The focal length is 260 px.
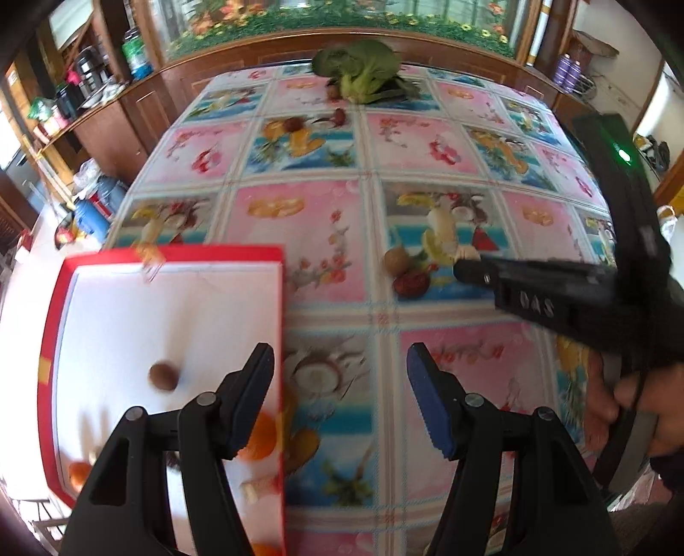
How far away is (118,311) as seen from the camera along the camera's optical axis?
0.172 m

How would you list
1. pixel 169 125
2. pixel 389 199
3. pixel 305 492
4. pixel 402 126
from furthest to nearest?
pixel 169 125 → pixel 402 126 → pixel 389 199 → pixel 305 492

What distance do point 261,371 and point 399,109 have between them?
378 millimetres

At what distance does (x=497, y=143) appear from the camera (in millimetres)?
291

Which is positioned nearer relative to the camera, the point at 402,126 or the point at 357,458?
the point at 357,458

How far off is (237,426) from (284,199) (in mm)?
207

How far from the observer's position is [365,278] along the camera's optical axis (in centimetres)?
20.0

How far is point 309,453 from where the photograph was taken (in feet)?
0.472

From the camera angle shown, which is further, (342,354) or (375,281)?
(375,281)

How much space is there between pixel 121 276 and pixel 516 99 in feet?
2.364

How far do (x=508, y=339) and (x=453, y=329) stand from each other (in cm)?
5.1

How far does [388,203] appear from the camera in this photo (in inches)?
9.14

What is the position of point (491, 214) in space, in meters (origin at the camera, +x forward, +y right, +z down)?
(0.229, 0.155, -0.069)

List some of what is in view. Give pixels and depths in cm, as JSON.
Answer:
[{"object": "red-rimmed white tray", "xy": [276, 298], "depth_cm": 18.8}, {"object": "patterned tablecloth", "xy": [428, 141], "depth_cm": 27.9}, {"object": "small brown fruit", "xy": [163, 377], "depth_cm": 13.7}]

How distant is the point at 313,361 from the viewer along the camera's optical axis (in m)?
0.172

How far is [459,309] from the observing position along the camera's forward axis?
18.8 cm

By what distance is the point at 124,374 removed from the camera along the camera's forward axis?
15.0cm

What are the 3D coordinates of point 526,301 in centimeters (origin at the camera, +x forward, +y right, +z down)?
(10.0, 8.6, 0.9)
